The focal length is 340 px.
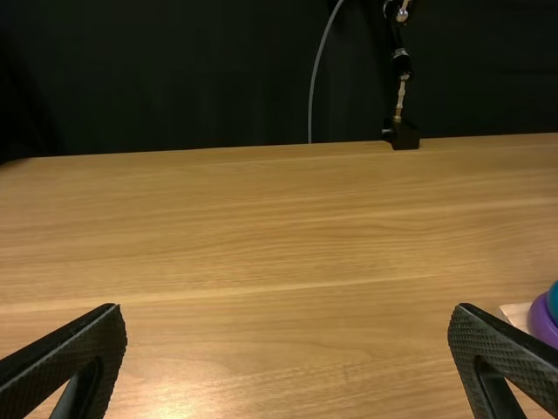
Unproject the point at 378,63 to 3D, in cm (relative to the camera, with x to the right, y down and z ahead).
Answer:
(18.2, -27.1, 63.7)

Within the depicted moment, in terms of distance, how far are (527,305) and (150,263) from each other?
337 millimetres

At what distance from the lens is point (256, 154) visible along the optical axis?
575mm

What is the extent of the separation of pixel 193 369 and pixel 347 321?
12.5 centimetres

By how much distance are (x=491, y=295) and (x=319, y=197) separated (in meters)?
0.22

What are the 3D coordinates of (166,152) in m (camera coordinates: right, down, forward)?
(-0.201, -0.096, 0.590)

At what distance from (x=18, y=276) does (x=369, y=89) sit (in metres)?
0.61

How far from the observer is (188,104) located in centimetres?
64.7

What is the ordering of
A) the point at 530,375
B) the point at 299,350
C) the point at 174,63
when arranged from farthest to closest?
the point at 174,63 > the point at 299,350 > the point at 530,375

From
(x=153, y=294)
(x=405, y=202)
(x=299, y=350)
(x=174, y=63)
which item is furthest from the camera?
(x=174, y=63)

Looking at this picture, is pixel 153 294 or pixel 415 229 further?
pixel 415 229

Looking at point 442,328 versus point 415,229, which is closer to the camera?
point 442,328

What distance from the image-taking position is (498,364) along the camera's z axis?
64 millimetres

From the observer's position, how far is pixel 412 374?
239 millimetres

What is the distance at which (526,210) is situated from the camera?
0.42 m

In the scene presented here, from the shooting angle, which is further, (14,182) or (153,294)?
(14,182)

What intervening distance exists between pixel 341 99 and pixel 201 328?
52.9 centimetres

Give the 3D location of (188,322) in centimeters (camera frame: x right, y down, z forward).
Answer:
(-7.7, 9.5, 28.1)

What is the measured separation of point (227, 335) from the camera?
10.61 inches

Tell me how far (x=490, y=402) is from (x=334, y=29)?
64.6cm

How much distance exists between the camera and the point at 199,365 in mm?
248

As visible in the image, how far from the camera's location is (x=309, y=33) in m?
0.60

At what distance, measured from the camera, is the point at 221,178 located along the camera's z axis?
50.3cm
